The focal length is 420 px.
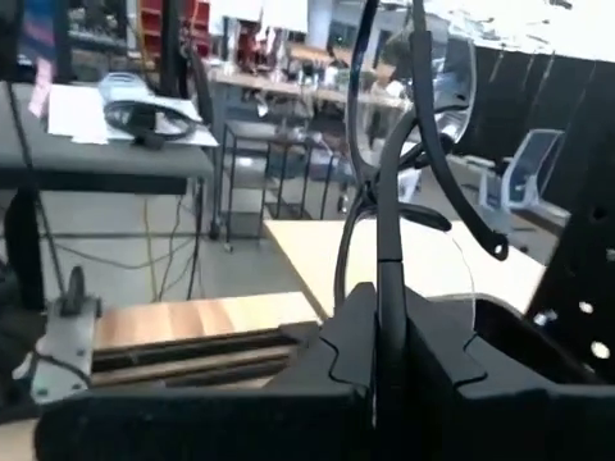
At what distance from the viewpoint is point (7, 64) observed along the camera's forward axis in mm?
341

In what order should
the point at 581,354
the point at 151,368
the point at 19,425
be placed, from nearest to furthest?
the point at 581,354 < the point at 19,425 < the point at 151,368

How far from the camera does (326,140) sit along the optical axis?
9.042 ft

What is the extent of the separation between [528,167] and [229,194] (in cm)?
223.6

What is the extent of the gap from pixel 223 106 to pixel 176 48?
4.781 ft

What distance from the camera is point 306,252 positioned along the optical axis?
0.95m

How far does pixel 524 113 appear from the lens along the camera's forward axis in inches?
124.58

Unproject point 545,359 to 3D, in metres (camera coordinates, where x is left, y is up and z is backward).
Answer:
(-0.106, -0.058, -0.176)

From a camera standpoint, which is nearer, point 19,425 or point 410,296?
point 410,296

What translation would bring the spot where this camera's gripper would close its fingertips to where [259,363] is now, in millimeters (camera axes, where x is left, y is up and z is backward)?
(82, -154, -439)

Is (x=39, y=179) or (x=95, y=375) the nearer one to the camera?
(x=95, y=375)

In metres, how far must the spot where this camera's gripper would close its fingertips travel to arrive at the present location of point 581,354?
0.12

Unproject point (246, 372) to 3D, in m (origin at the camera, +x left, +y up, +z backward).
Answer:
(0.076, -0.179, -0.532)

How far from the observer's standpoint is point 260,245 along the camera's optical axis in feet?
8.32

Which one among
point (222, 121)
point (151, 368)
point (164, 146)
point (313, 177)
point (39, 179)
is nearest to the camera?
point (151, 368)

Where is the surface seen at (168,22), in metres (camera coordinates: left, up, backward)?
(0.336, 0.507, -1.040)

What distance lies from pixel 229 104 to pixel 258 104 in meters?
0.17

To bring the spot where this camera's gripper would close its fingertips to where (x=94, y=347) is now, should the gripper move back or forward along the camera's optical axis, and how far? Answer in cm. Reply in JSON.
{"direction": "forward", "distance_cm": 42.3}

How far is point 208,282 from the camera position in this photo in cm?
208.9

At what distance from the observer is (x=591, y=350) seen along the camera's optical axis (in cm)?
16.7

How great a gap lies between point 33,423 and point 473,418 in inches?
20.39

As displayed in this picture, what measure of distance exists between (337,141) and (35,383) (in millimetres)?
2536

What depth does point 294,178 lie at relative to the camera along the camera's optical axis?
115.41 inches

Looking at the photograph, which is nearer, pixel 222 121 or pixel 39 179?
pixel 39 179

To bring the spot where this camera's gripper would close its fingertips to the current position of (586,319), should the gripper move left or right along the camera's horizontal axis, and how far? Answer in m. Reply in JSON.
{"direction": "right", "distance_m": 0.101}

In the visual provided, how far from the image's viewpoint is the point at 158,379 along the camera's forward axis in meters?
0.50

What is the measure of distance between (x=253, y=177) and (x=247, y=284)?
0.96 metres
